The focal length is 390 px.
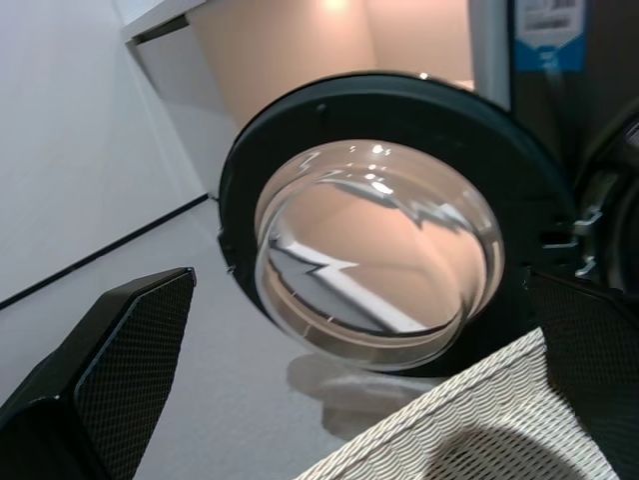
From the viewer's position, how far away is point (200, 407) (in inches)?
32.53

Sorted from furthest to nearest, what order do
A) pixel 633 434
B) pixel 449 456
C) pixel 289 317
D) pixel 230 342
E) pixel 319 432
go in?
1. pixel 230 342
2. pixel 319 432
3. pixel 289 317
4. pixel 449 456
5. pixel 633 434

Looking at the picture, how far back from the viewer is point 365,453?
276 mm

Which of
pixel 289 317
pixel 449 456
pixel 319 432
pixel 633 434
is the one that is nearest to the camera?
pixel 633 434

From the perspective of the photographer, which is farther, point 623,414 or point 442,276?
point 442,276

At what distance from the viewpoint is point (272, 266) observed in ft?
1.434

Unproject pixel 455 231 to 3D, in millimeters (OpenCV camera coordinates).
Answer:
(131, -14, 367)

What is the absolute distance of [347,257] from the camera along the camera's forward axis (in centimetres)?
40.3

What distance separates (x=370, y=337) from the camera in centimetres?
45.3

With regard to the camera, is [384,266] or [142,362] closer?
[142,362]

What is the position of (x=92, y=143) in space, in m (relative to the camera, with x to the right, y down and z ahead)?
(-0.863, -0.396, 1.497)

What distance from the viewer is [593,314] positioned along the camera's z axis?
88 mm

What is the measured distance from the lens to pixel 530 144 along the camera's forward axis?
1.114 ft

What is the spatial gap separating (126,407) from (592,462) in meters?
0.388

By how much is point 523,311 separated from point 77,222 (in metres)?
1.658

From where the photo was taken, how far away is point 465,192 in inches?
14.09

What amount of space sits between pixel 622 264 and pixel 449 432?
246 millimetres

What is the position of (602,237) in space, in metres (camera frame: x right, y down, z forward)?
(0.281, -0.009, 0.379)

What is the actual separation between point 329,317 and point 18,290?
1.588 metres

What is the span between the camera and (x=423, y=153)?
1.155ft

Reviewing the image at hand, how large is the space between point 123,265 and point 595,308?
5.342 ft

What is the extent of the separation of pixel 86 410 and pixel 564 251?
16.37 inches

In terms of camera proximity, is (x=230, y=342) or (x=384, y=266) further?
(x=230, y=342)
